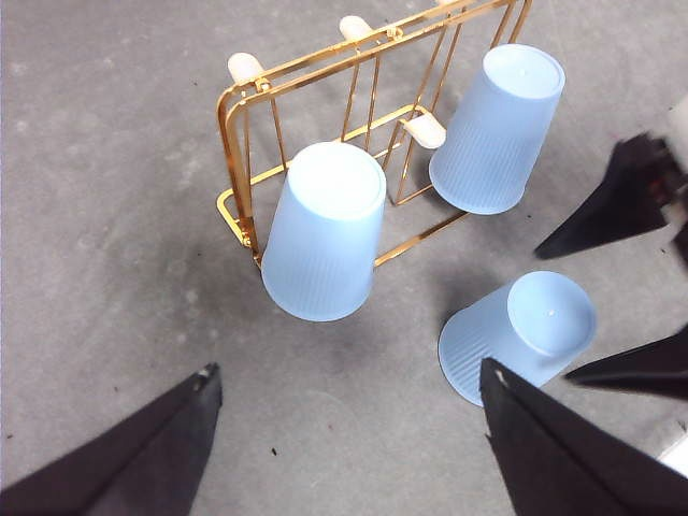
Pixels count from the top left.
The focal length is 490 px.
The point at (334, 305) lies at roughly 12.3 inches from the camera.
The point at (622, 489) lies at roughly 2.8 inches from the camera.
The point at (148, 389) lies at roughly 14.2 inches from the camera.
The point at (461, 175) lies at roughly 15.1 inches from the camera.
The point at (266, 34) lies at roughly 20.8 inches from the camera.
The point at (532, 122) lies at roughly 13.3 inches from the camera.
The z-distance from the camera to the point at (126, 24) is 20.2 inches.
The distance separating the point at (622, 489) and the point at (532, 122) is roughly 12.1 inches.
